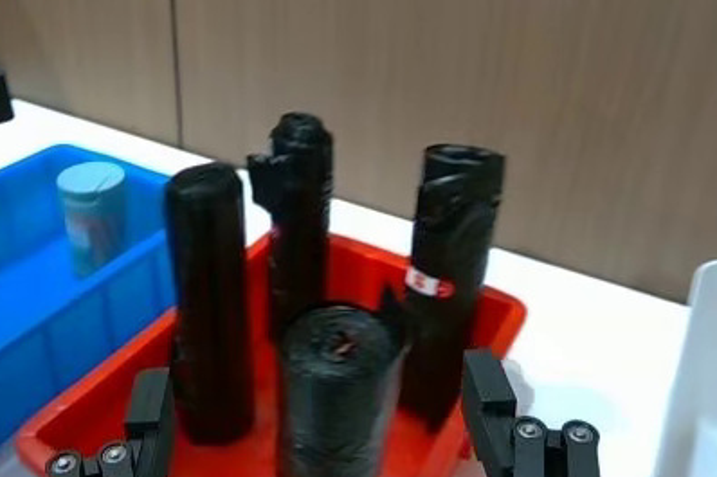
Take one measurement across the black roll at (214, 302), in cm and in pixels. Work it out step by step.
Actual size ≈ 3.5 cm
Endpoints: (177, 305), (245, 301)
Size in the image = √((245 - 177)² + (305 - 301)²) = 68 px
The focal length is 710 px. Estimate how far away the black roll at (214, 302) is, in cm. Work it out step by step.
Depth = focal length · actual size / size in the image = 710 · 3.5 / 68 = 36.5 cm
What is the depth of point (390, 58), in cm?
59.1
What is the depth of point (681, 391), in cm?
37.5
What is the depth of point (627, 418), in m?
0.435
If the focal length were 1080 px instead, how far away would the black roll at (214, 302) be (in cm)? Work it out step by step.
Depth = focal length · actual size / size in the image = 1080 · 3.5 / 68 = 55.6 cm
